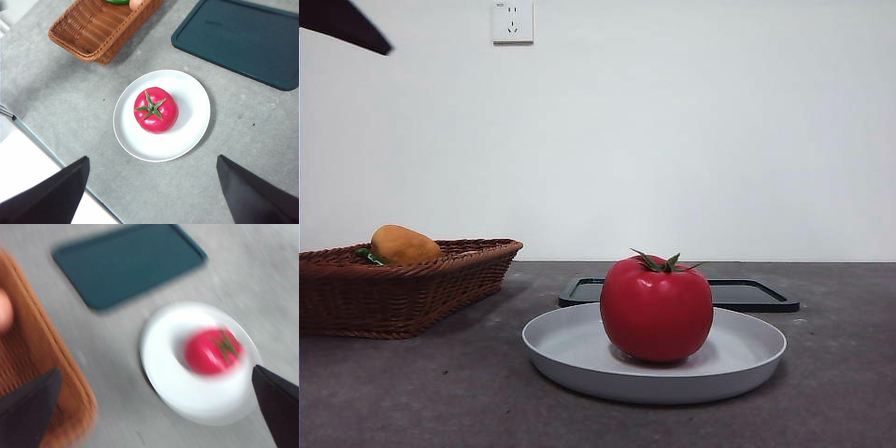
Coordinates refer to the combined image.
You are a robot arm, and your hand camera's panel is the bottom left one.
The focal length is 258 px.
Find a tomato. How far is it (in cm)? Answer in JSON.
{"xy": [213, 350], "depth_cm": 35.5}
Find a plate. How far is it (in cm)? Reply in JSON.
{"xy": [165, 362], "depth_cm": 39.1}
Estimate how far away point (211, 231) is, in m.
0.60
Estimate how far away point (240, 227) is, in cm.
63.0
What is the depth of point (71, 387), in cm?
29.3
